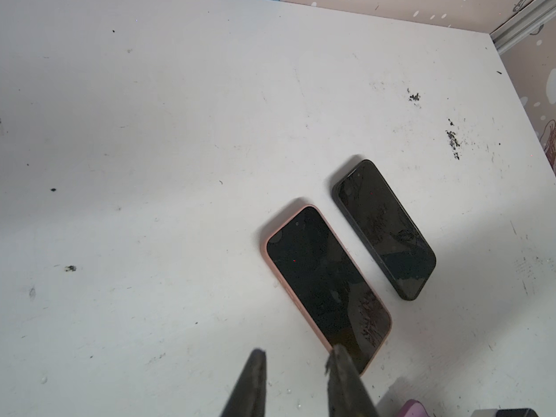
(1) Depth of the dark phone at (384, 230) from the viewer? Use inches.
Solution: 13.2 in
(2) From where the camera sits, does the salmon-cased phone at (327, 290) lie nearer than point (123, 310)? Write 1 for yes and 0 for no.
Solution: 0
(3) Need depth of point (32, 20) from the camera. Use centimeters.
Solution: 25.6 cm
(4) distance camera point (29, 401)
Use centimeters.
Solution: 20.2 cm
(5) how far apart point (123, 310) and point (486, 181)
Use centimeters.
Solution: 51.5 cm
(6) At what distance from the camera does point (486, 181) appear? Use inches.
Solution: 18.0 in
